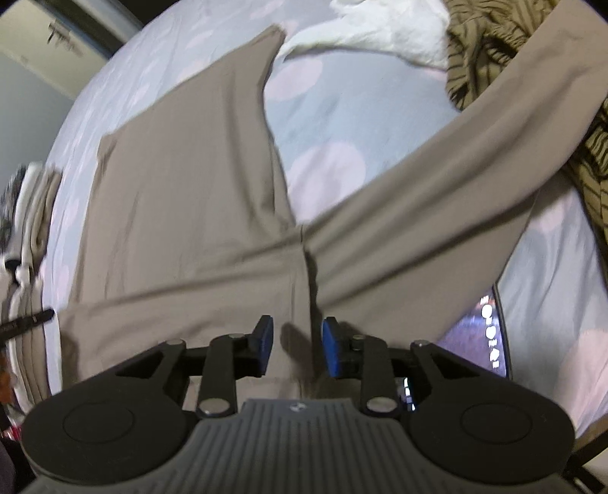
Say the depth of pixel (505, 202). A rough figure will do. It's about 14 cm away.
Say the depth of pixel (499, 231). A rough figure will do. It's about 15 cm away.
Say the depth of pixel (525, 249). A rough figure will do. It's about 14 cm away.
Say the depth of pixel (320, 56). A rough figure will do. It's about 27 cm away.
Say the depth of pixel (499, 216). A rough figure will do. It's about 15 cm away.
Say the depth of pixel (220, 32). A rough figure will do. It's about 43 cm away.
